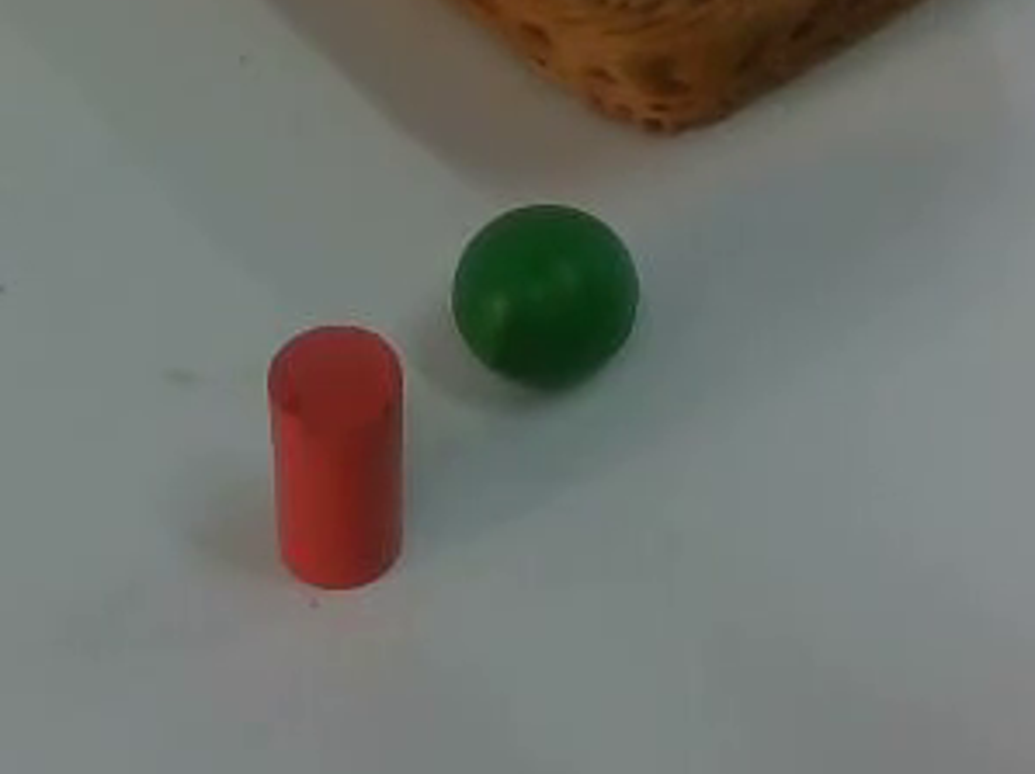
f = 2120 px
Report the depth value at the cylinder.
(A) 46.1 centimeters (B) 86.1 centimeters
(A)
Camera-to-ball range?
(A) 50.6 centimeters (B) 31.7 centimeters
(A)
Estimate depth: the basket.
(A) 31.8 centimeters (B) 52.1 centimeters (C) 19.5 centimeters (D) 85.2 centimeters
(B)
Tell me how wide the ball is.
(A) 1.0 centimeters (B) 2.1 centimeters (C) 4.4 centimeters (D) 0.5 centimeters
(C)
